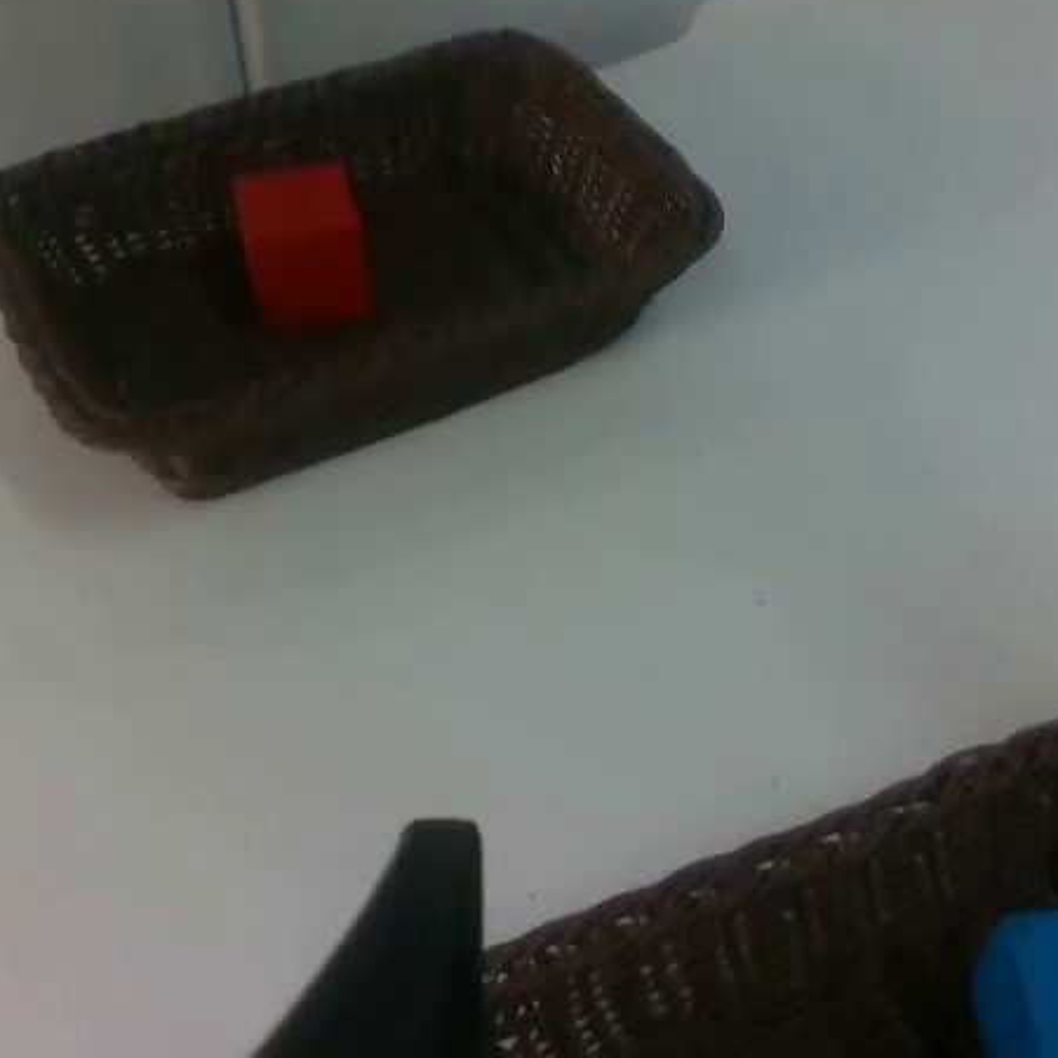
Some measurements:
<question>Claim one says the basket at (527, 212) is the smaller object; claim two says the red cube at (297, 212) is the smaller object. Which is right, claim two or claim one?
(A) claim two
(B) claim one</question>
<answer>(A)</answer>
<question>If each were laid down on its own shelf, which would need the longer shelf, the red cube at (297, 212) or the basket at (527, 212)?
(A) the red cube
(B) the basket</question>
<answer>(B)</answer>
